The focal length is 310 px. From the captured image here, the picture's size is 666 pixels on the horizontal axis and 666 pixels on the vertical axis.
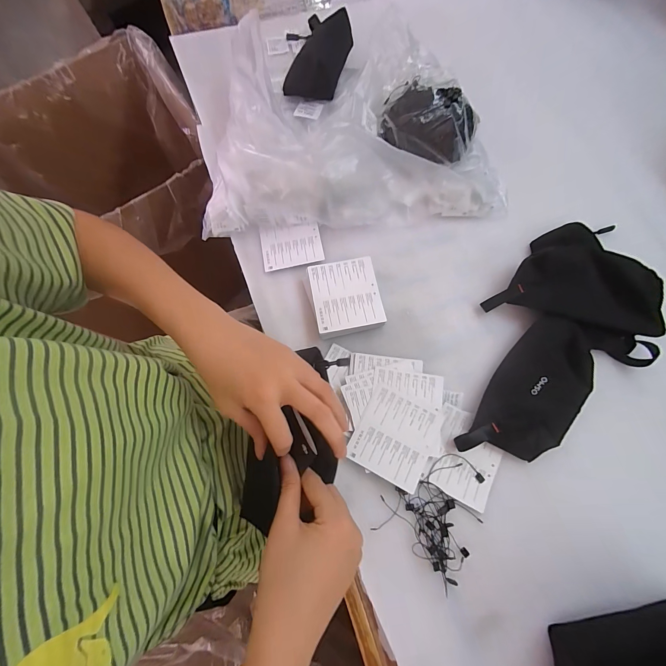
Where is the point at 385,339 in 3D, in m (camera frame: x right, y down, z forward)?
(0.072, 0.009, 0.423)

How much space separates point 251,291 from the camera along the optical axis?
1.510 feet

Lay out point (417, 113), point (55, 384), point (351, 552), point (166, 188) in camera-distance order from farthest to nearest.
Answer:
point (166, 188) > point (417, 113) > point (351, 552) > point (55, 384)

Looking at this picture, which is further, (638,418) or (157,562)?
(638,418)

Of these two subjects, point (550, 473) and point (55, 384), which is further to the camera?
point (550, 473)

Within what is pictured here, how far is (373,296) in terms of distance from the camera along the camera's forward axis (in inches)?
16.62

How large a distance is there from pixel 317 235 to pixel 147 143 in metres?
0.873

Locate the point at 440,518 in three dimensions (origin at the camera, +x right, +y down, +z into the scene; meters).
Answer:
(0.127, 0.218, 0.364)

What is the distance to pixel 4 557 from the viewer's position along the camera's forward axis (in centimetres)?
16.0

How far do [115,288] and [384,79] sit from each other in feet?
1.594

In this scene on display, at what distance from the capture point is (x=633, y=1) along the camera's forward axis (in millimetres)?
574

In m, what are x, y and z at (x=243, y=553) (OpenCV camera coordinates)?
(-0.098, 0.244, 0.342)

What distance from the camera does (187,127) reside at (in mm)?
881

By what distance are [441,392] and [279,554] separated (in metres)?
0.267

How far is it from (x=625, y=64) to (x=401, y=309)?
639 millimetres

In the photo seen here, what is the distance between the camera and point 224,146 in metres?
0.468

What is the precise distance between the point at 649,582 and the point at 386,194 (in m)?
0.559

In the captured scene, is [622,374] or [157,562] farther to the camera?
[622,374]

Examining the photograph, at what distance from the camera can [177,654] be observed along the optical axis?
492 millimetres

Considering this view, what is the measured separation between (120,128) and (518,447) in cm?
127.0

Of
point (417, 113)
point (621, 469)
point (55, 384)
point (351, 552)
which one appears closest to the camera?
point (55, 384)

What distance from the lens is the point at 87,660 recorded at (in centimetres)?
17.4

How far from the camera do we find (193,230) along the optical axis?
0.798m
